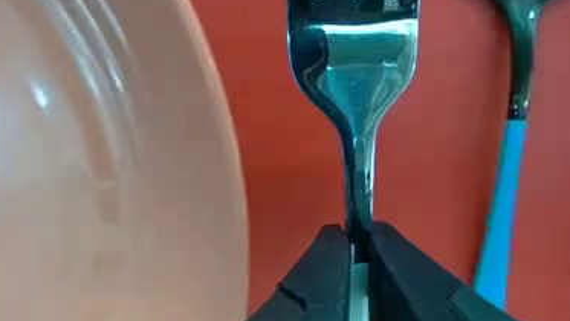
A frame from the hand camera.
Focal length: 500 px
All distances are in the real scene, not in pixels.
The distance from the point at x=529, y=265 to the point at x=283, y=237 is 75 mm.
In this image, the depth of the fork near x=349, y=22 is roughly 96 mm.
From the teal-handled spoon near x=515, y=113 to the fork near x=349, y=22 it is 66 mm.
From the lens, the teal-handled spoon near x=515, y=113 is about 135 mm away.
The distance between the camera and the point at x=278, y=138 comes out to 140 mm.
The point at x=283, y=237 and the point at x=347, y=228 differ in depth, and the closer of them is the point at x=347, y=228.
